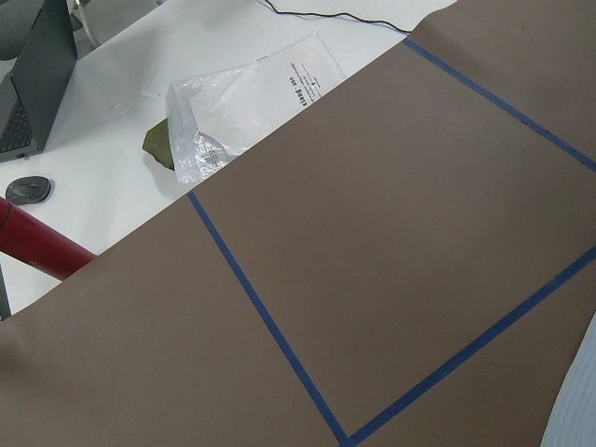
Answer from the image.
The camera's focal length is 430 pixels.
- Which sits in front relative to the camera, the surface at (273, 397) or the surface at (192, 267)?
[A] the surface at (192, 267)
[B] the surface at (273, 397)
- B
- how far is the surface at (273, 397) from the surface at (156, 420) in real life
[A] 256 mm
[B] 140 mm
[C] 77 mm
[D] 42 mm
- B
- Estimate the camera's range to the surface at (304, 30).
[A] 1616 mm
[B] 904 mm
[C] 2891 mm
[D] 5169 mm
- B
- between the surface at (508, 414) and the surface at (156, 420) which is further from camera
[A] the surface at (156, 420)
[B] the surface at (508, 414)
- A
